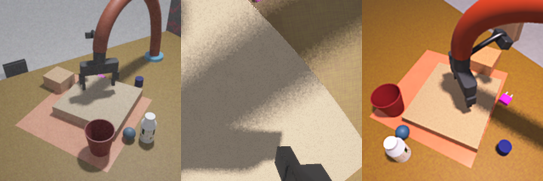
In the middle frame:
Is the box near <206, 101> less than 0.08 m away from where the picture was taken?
No.
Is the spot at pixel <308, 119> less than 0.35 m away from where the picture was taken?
Yes.
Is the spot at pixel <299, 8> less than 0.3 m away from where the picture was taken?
Yes.
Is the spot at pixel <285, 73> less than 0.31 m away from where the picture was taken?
Yes.
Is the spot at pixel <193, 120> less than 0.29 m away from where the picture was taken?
Yes.
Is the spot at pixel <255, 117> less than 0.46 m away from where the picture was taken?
Yes.
